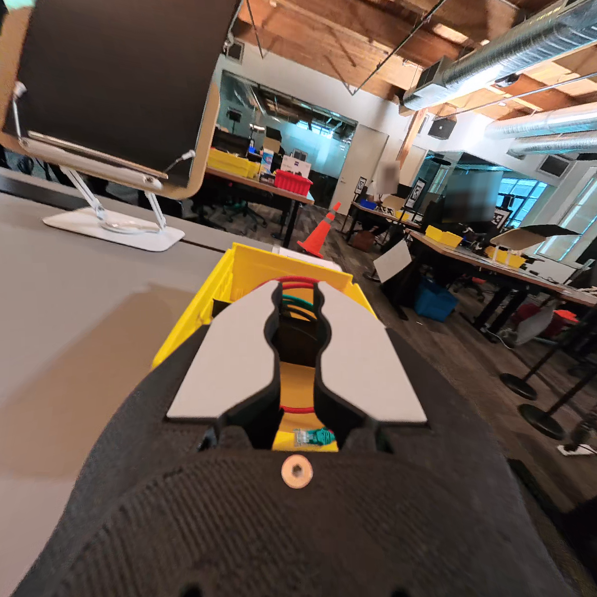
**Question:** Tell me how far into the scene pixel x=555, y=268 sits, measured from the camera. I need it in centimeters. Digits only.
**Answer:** 487.2

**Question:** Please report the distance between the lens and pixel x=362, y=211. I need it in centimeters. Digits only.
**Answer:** 438.7

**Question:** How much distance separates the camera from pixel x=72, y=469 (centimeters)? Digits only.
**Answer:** 18.6

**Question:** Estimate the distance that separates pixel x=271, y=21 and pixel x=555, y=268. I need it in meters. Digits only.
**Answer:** 7.347

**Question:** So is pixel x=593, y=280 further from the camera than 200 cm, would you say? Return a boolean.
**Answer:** True

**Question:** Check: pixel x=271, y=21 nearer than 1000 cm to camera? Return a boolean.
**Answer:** True

